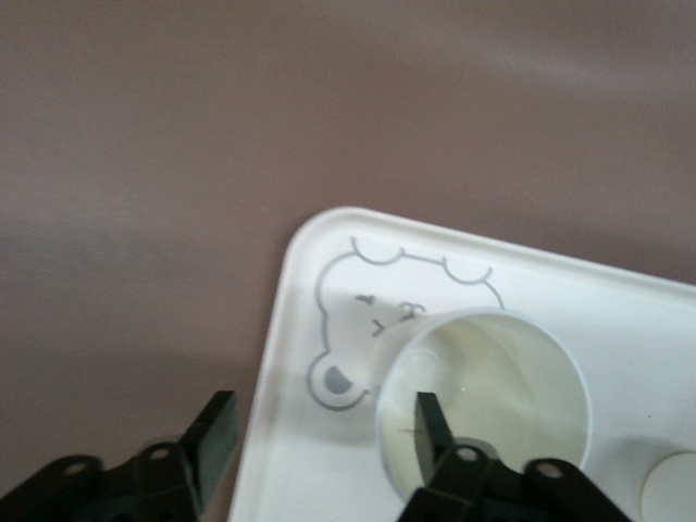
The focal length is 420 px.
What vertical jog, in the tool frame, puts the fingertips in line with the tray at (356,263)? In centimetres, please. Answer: 5.9 cm up relative to the gripper axis.
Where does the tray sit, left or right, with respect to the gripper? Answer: I'd say right.
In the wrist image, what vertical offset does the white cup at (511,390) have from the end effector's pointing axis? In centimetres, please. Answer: Target offset 0.1 cm up.
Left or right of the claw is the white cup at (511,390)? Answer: It's right for the white cup at (511,390).
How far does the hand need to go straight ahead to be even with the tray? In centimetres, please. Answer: Roughly 5.6 cm ahead of the tips.
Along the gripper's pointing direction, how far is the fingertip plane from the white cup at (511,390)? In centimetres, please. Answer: Around 3.2 cm forward.
